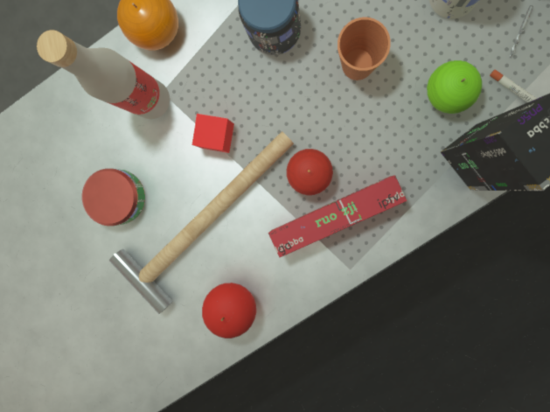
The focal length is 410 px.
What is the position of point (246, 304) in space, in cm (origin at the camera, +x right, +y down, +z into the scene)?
(-3.9, 13.6, 56.7)

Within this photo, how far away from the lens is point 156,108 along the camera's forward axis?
59.4 cm

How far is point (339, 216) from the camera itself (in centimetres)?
56.0

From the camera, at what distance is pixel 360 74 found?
1.790ft

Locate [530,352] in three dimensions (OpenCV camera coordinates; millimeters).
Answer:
(350, 200, 555)

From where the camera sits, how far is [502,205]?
1234 mm

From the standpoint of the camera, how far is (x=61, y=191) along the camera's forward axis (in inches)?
25.65

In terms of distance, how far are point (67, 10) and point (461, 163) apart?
1.479m

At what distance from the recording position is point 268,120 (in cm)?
61.1

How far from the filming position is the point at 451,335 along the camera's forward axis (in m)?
0.723

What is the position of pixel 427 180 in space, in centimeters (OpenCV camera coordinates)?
(22.0, -3.7, 59.0)

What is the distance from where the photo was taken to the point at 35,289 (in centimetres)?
66.2

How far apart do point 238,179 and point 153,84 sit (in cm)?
17.3

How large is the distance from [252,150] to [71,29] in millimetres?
1212

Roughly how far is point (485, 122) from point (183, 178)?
0.428 meters

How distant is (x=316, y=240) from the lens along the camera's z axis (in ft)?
1.852

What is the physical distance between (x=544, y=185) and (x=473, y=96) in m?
0.183
